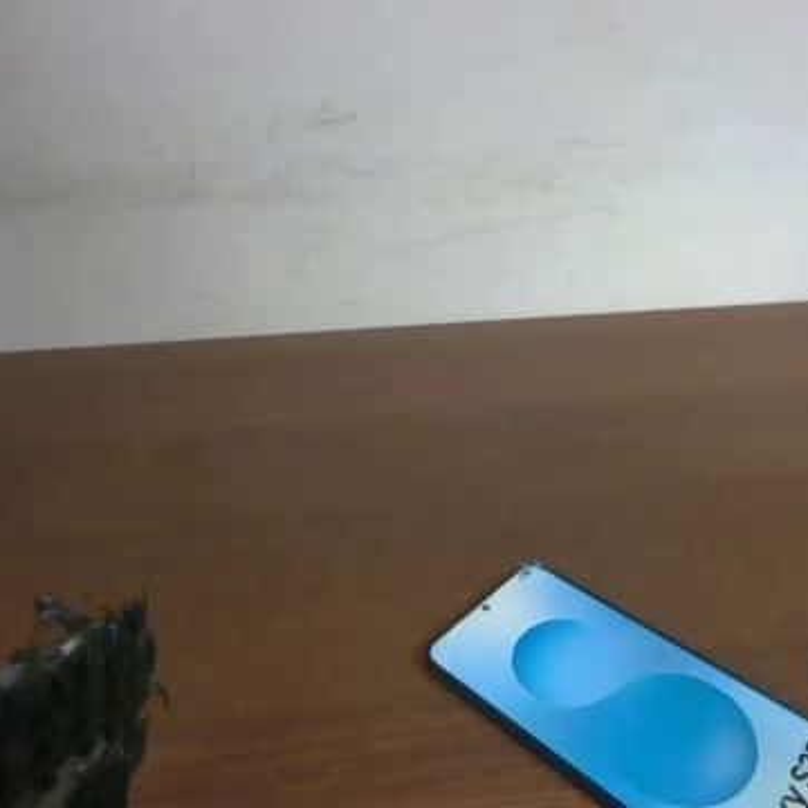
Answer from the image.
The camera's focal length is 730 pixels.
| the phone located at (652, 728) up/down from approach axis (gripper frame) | down: 159mm |
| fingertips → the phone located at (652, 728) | 209mm |
